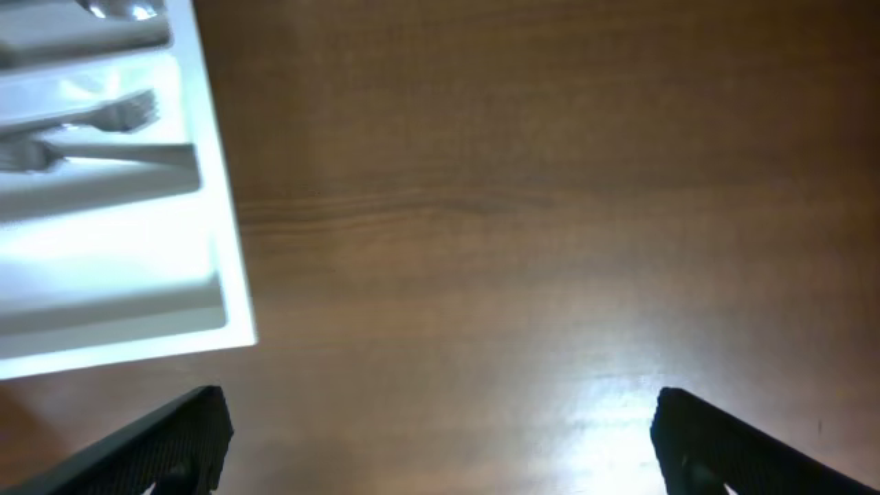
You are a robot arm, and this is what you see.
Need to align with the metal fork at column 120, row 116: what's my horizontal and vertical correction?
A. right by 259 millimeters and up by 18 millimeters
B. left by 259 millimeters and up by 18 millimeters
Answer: B
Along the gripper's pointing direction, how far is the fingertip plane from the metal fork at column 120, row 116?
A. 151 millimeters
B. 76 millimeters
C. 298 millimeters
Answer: C
